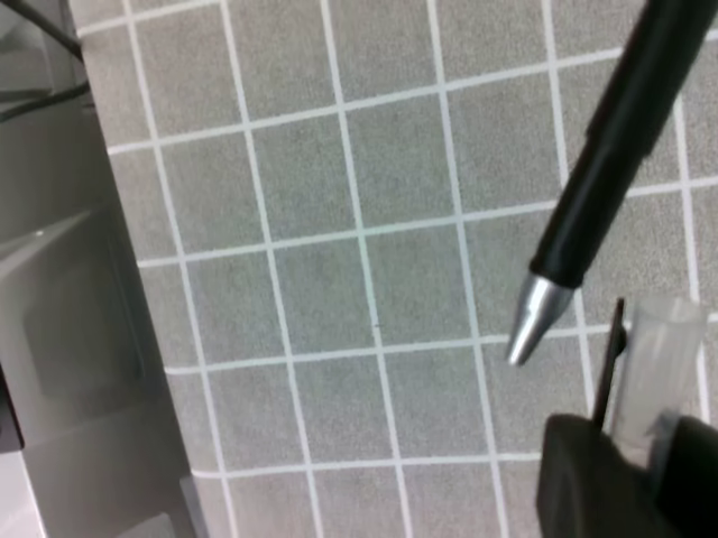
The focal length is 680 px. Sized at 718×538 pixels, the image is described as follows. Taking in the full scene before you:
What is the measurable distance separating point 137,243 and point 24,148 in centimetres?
22.2

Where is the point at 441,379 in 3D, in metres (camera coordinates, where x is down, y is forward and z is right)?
(0.036, 0.273, 0.038)

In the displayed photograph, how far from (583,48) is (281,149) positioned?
0.116 meters

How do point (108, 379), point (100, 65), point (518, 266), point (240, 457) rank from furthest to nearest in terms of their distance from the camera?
point (108, 379) → point (240, 457) → point (100, 65) → point (518, 266)

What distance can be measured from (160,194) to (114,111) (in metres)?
0.038

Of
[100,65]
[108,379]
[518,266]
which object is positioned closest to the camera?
[518,266]

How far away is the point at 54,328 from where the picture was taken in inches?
15.09

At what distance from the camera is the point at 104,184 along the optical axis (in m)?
0.463

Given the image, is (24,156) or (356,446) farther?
(24,156)

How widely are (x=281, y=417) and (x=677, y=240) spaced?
0.170 meters

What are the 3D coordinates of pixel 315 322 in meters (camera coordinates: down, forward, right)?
(0.014, 0.281, -0.013)

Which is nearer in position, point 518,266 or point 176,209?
point 518,266

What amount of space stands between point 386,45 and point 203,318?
0.440 feet

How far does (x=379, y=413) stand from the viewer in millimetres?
282

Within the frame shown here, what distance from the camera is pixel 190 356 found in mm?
298

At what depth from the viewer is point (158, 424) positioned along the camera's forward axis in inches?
19.57

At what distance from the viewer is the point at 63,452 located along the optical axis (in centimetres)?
45.1

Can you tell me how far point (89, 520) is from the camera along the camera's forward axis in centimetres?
46.8

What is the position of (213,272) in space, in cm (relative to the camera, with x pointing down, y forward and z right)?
(-0.7, 28.7, -5.6)

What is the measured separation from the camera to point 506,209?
0.254 meters

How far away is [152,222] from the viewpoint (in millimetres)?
289

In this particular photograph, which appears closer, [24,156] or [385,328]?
[385,328]

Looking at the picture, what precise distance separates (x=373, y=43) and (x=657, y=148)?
0.108 metres
